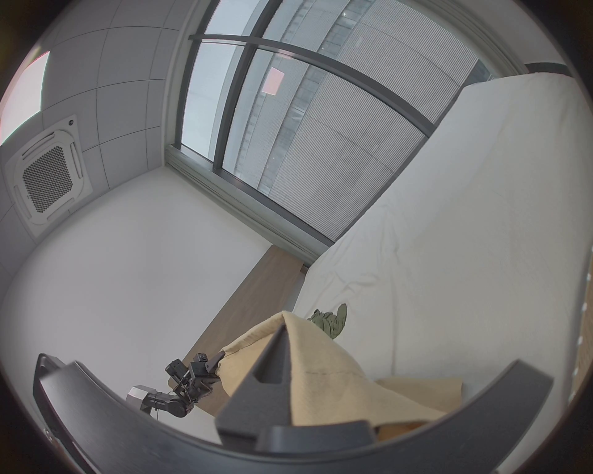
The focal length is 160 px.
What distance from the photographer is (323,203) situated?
1609mm

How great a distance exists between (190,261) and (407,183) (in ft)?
5.600

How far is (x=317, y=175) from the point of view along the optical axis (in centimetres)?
146.6

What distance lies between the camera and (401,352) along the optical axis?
0.270 m

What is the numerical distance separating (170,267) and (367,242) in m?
1.505

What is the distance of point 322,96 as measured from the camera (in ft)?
3.405

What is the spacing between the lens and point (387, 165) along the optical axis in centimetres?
116.8

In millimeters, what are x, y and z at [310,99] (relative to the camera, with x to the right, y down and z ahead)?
(127, -1162, 1085)

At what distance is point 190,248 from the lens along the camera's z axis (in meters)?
1.335

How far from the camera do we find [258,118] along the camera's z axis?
52.48 inches

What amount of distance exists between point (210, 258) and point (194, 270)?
0.638 feet

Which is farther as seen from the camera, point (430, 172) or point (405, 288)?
point (430, 172)

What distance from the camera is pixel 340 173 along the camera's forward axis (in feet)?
4.483

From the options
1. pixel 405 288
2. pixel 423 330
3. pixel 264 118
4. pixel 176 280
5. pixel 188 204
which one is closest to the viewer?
pixel 423 330

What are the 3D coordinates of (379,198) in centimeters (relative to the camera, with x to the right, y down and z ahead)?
(58.4, -26.9, 102.1)

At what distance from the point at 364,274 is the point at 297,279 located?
0.984 m

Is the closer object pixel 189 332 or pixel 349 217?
pixel 189 332

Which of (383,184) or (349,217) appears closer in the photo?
(383,184)

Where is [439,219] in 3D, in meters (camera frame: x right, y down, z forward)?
(0.445, -0.056, 0.392)

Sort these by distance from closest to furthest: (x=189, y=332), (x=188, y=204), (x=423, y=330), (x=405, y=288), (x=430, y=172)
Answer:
(x=423, y=330)
(x=405, y=288)
(x=430, y=172)
(x=189, y=332)
(x=188, y=204)

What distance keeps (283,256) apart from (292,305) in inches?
20.09

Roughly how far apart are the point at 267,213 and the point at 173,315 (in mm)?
1255

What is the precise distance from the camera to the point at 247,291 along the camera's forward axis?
1273 mm
